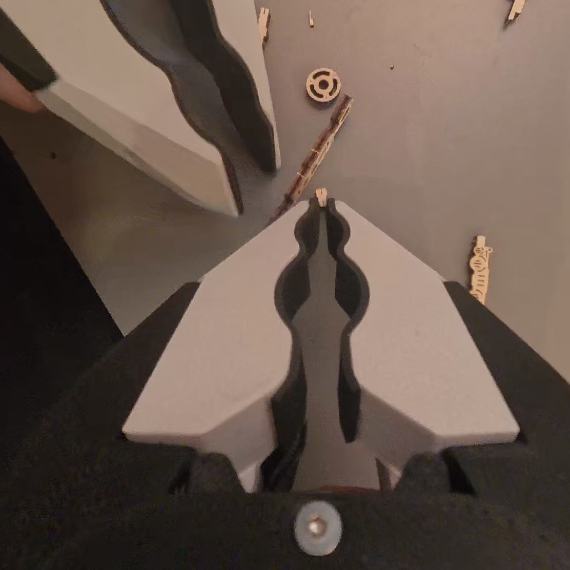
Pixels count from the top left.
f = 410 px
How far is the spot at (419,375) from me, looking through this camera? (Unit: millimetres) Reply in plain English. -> The camera sees the spot at (419,375) at a depth of 73 millimeters.
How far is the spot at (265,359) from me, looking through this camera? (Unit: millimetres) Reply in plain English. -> The camera sees the spot at (265,359) at a depth of 78 millimeters.
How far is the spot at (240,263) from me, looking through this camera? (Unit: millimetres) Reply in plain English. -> The camera sees the spot at (240,263) at a depth of 102 millimeters.
